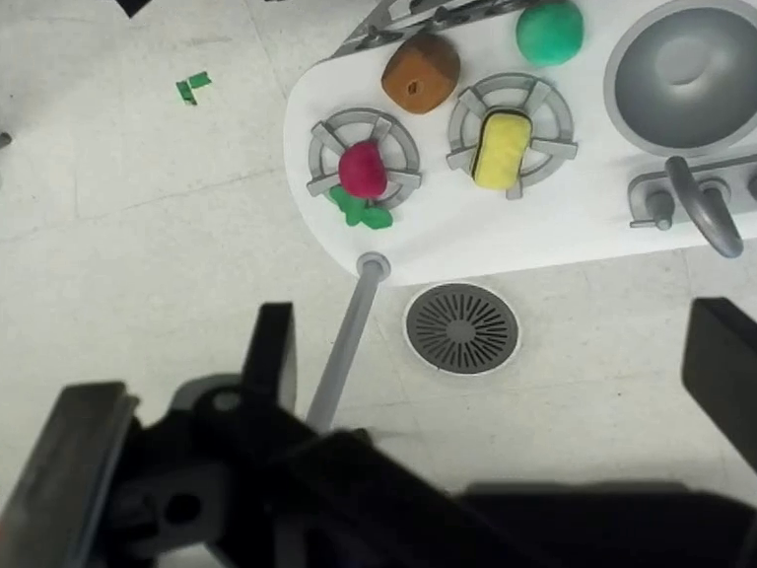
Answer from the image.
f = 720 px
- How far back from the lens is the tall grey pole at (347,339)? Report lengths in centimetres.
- It's roughly 83.6 cm from the lens.
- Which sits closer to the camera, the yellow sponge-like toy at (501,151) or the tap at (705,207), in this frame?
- It's the tap.
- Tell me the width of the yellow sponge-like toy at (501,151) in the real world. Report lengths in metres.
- It measures about 0.051 m.
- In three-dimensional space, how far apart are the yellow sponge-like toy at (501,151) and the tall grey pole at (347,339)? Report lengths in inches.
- Around 10.8 in, point to point.
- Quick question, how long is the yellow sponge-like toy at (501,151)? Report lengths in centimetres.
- About 8.3 cm.
